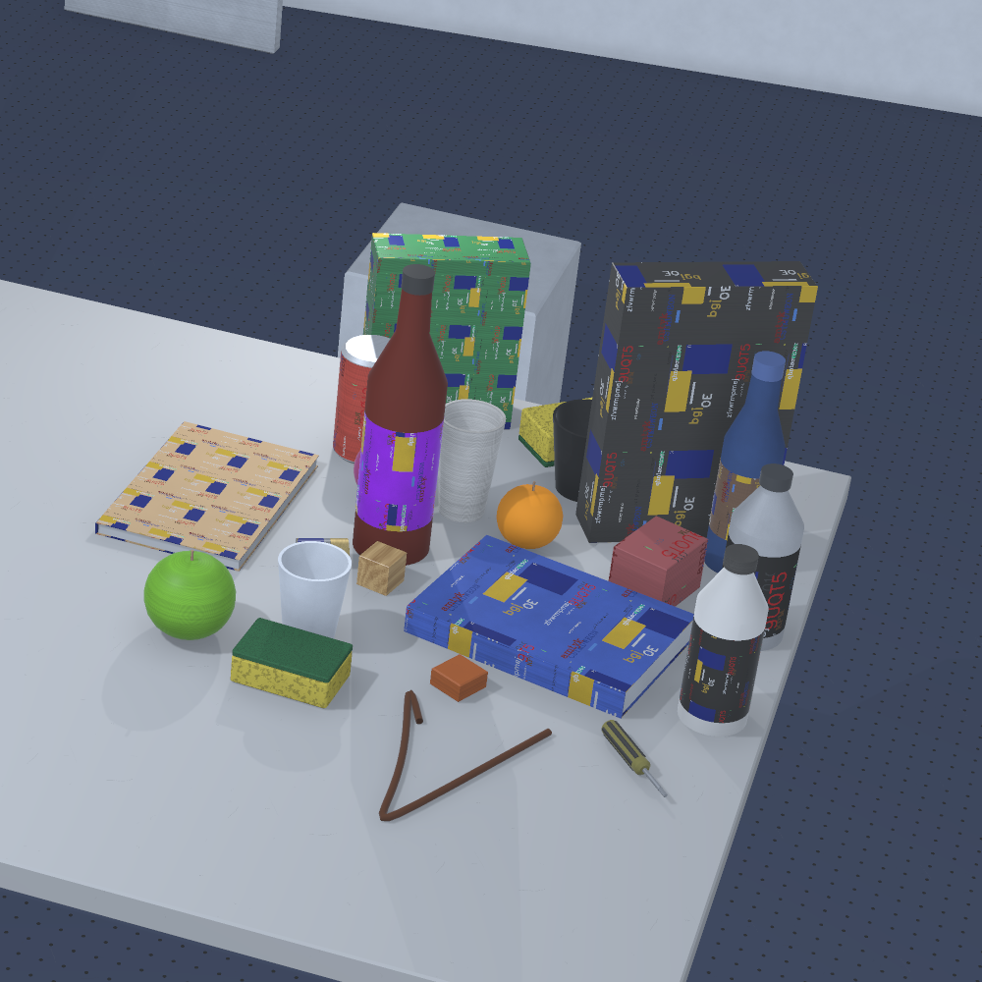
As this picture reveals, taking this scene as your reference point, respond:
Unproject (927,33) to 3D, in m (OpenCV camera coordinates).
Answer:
(0.967, -1.013, 5.854)

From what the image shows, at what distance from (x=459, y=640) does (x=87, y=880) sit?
18.47 inches

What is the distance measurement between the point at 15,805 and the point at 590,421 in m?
0.732

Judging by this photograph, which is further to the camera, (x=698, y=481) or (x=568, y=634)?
(x=698, y=481)

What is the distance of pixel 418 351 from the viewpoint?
246.4cm

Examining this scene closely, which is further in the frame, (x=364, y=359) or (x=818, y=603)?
(x=818, y=603)

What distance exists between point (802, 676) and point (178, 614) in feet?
5.748

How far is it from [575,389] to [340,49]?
5.066 feet

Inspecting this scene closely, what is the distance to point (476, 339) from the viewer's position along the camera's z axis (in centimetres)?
275.3

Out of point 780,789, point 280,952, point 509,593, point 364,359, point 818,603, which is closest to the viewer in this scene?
point 280,952

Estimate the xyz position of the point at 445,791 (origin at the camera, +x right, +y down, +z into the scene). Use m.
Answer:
(-0.039, 0.258, 2.263)

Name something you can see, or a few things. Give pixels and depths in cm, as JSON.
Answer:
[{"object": "bottle", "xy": [403, 429], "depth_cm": 248.6}, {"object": "sponge", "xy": [291, 662], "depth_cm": 234.9}]

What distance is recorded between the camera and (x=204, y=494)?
2.615 m

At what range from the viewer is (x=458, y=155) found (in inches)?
214.37

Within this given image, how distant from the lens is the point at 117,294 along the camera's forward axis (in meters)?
4.765

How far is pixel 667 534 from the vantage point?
2558 mm

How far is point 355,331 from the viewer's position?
4236 mm

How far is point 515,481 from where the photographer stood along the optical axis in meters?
2.726
